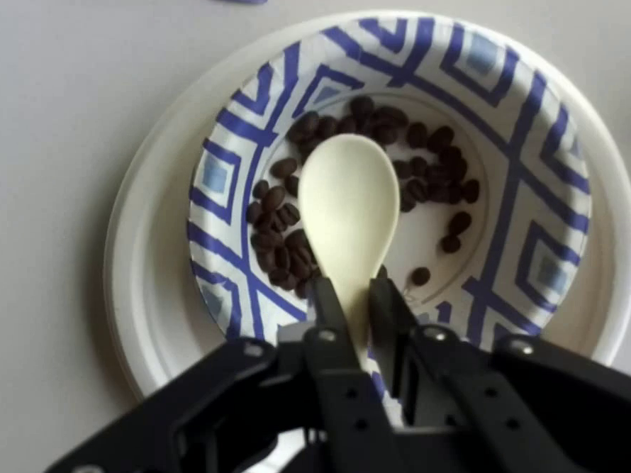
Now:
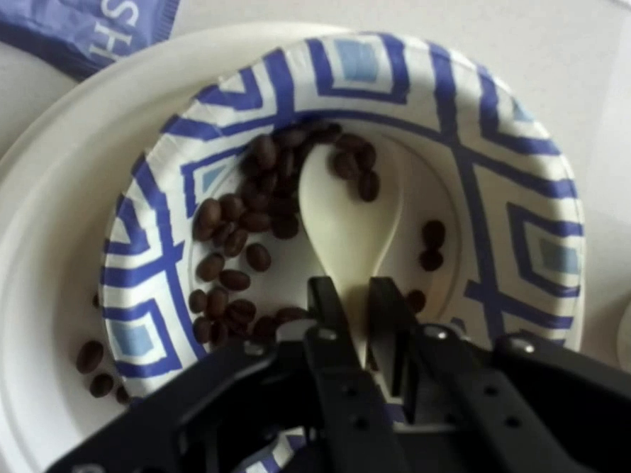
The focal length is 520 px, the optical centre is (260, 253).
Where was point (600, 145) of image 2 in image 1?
out of view
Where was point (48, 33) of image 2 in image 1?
out of view
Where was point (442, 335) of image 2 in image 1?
on the gripper
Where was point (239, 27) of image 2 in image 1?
out of view
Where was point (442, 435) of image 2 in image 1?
on the gripper
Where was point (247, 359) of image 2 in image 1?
on the gripper
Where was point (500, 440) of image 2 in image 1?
on the gripper
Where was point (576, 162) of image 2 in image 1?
out of view
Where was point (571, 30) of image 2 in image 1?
out of view
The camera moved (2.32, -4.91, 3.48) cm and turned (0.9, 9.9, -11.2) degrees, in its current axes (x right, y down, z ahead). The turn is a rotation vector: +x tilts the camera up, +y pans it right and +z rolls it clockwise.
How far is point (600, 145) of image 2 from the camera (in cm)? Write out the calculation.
Match in image 1: out of view, so can't triangulate
Depth ≈ 19.9 cm
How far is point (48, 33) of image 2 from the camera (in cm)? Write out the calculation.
Match in image 1: out of view, so can't triangulate
Depth ≈ 15.6 cm
